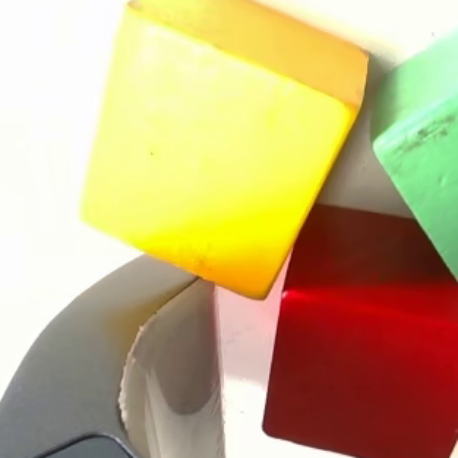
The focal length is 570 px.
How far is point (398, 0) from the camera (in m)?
0.108
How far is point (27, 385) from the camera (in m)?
0.083
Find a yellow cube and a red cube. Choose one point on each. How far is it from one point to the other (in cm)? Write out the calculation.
Yellow cube: pixel (233, 100), depth ≈ 8.9 cm
Red cube: pixel (385, 351), depth ≈ 10.8 cm
Offset across the image ≈ 5.1 cm
Depth offset = 10.8 - 8.9 = 1.9 cm
Straight-line distance = √(offset across the image² + depth offset²) = √(5.1² + 1.9²) = 5.4 cm
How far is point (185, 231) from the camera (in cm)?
10.4
